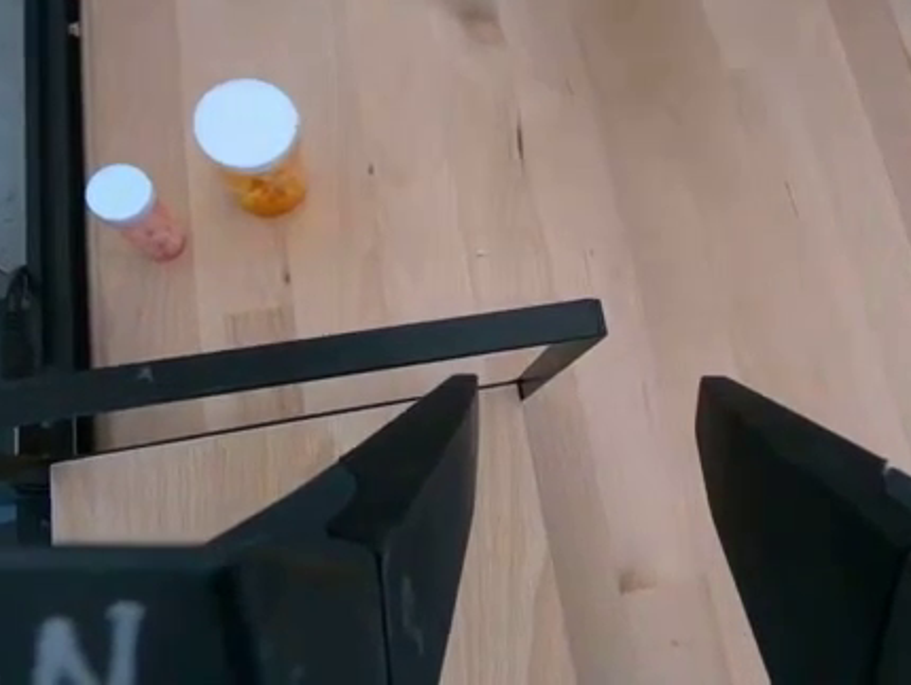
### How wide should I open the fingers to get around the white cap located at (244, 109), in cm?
I'd say 4.7cm.

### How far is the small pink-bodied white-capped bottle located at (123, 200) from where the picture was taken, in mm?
Maybe 298mm.

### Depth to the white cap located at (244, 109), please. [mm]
315mm or so.

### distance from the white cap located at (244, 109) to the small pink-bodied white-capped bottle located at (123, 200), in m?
Somewhere around 0.066m.

